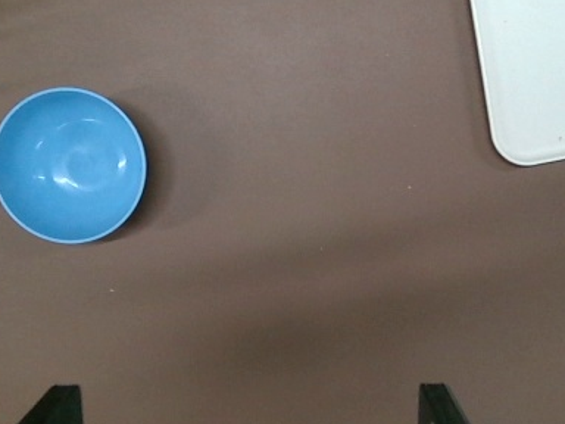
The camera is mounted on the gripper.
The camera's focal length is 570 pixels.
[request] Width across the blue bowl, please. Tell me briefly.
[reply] I'd say 0.134 m.
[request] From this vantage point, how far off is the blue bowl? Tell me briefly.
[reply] Roughly 0.523 m.
